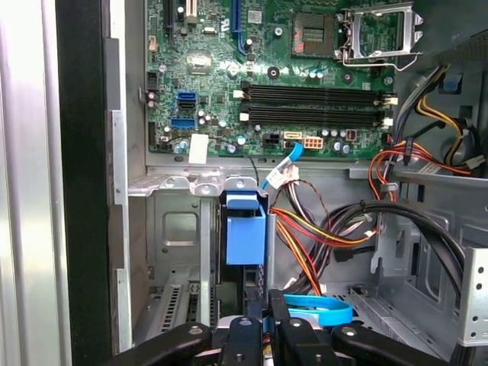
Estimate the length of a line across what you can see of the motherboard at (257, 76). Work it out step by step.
Actual span ≈ 24.3 cm
Edges: (147, 75), (394, 79)
Apparent span = √((394 − 147)² + (79 − 75)²) = 247 px
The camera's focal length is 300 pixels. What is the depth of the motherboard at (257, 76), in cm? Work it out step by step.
Depth = focal length × actual span ÷ apparent span = 300 × 24.3 ÷ 247 = 29.5 cm
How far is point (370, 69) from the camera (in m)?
0.301
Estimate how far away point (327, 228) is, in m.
0.279
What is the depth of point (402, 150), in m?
0.282
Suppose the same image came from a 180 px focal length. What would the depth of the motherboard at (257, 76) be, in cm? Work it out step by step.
Depth = focal length × actual span ÷ apparent span = 180 × 24.3 ÷ 247 = 17.7 cm
